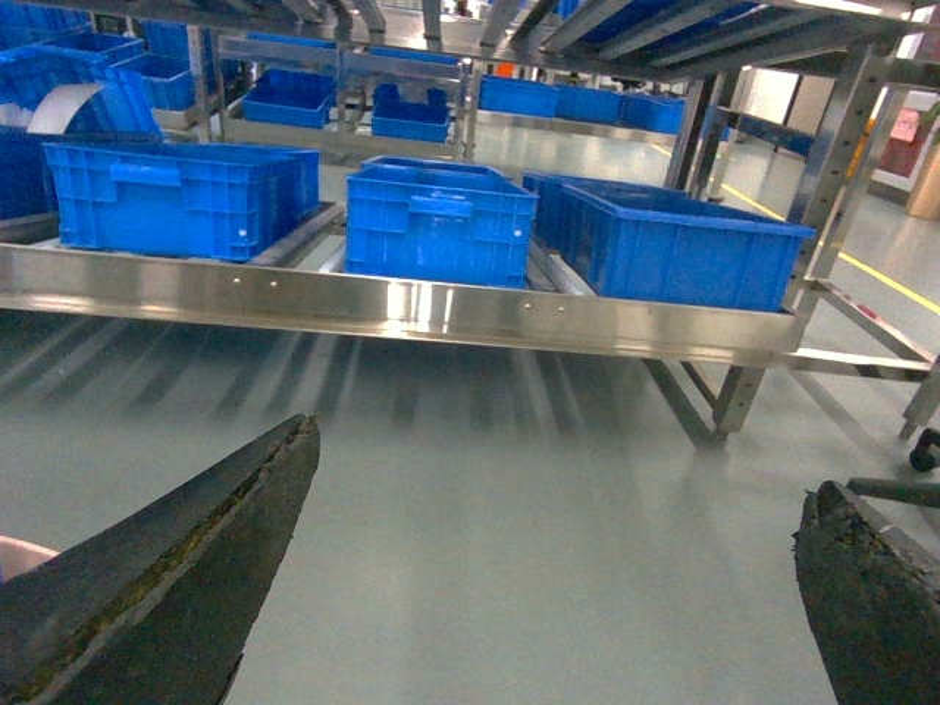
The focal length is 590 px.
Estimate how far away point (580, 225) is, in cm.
110.5
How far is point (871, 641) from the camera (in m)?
0.080
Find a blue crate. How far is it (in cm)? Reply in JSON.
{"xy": [438, 221], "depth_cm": 98.8}
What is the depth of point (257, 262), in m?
0.986
